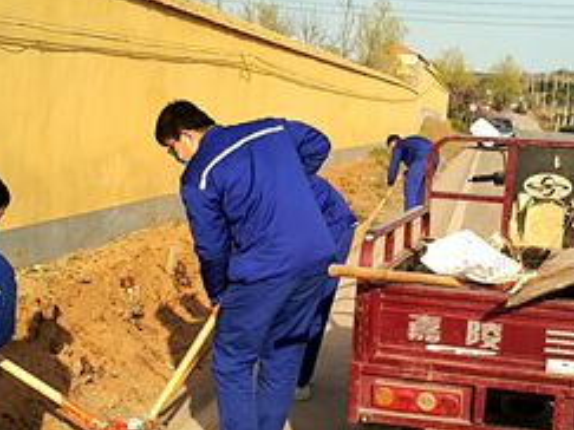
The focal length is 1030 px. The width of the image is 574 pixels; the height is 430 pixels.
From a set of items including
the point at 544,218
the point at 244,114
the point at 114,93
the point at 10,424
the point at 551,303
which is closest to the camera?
the point at 551,303

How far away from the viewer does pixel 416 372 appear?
4426 mm

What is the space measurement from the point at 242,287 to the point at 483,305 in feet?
4.15

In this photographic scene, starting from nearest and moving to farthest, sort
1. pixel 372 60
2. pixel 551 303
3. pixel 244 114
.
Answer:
pixel 551 303, pixel 244 114, pixel 372 60

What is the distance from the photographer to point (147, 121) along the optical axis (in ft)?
34.6

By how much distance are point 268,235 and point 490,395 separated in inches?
51.1

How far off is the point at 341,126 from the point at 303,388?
797 inches

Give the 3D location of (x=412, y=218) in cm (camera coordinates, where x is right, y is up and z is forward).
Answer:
(73, -2, 593)

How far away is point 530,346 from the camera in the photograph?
14.1ft

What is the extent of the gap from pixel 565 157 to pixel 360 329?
2.74m

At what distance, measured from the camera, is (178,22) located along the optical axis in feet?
37.2

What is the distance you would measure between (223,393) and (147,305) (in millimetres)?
3198

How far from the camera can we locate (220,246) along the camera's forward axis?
5.07 metres

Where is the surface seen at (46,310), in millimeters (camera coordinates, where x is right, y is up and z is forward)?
(-1522, -609, 6595)

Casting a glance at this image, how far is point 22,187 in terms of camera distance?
305 inches

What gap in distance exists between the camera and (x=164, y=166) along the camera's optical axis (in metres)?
11.4

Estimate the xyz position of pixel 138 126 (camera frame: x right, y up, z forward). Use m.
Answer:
(-1.46, 0.87, 10.28)

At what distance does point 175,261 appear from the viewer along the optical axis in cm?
955

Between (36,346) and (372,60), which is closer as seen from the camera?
(36,346)

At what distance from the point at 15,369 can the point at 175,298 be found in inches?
172

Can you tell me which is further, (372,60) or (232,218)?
(372,60)

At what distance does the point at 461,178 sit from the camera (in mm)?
26957

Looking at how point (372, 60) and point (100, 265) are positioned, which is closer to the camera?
point (100, 265)
